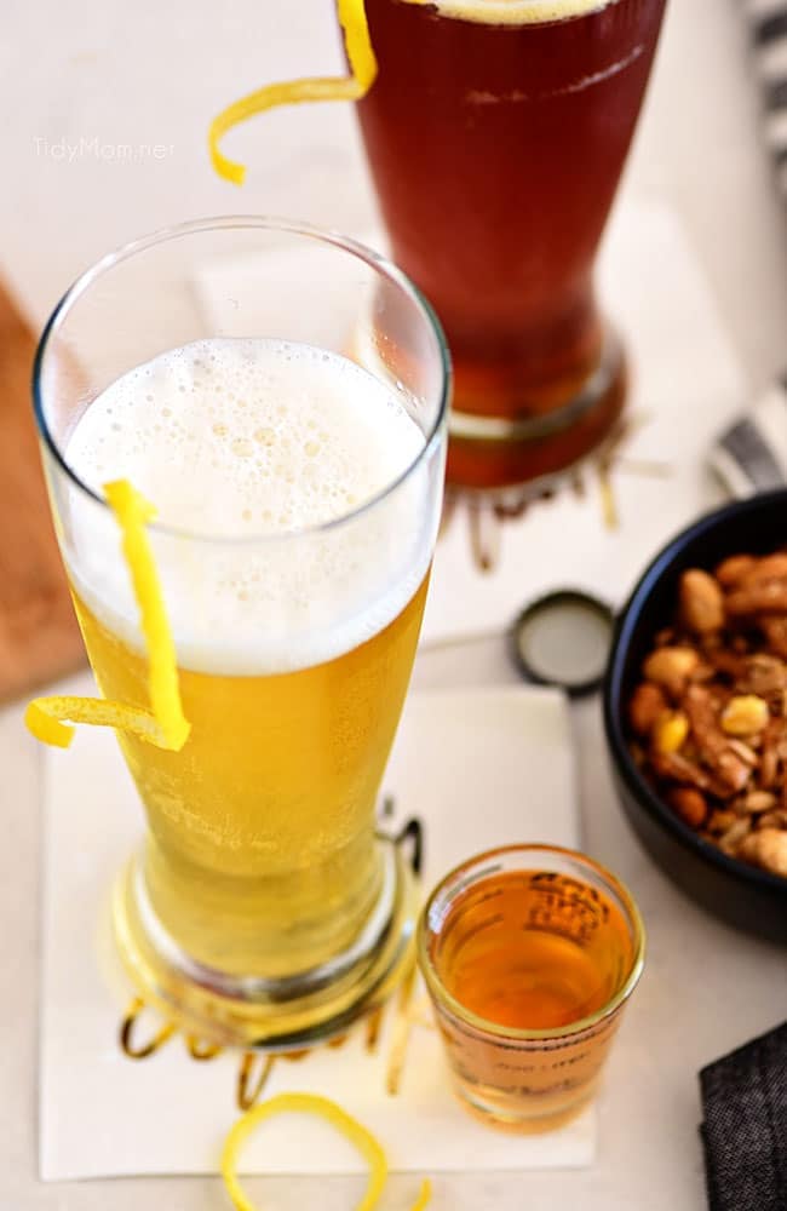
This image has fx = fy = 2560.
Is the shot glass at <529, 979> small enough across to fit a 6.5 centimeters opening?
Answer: Yes
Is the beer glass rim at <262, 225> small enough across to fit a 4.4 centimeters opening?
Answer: No
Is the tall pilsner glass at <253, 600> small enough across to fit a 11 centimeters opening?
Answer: Yes
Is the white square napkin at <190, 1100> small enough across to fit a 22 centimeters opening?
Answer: Yes
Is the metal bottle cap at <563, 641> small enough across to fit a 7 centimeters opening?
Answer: Yes
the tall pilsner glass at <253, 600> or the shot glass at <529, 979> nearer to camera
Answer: The tall pilsner glass
